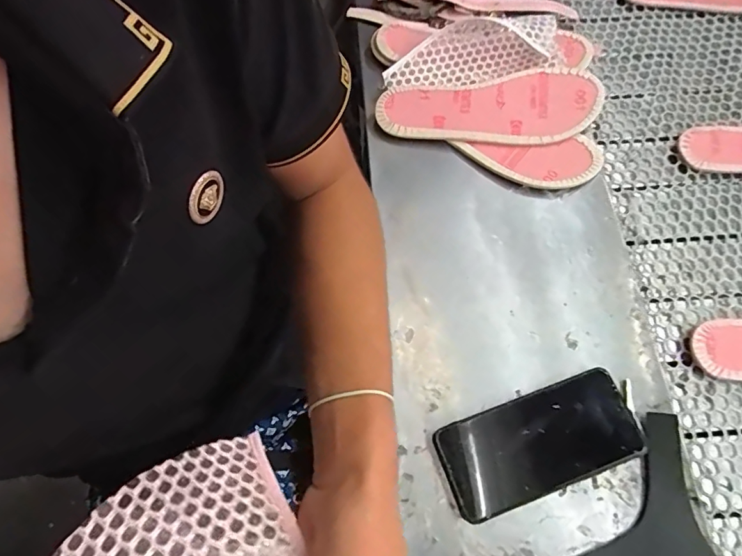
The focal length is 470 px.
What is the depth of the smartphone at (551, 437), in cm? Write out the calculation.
Opposite edges: (447, 480), (627, 406)
Actual span across the line of sight ≈ 16.4 cm
Span in pixels = √((627 − 447)² + (480 − 406)²) = 195 px
Depth = focal length × actual span / span in pixels = 470 × 16.4 / 195 = 39.5 cm
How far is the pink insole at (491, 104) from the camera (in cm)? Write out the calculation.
Opposite edges: (375, 107), (602, 106)
Actual span across the line of sight ≈ 24.7 cm
Span in pixels = √((602 − 375)² + (107 − 106)²) = 227 px
Depth = focal length × actual span / span in pixels = 470 × 24.7 / 227 = 51.1 cm
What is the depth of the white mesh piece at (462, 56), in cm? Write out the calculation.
Opposite edges: (382, 73), (555, 41)
Actual span across the line of sight ≈ 19.8 cm
Span in pixels = √((555 − 382)² + (73 − 41)²) = 176 px
Depth = focal length × actual span / span in pixels = 470 × 19.8 / 176 = 52.9 cm
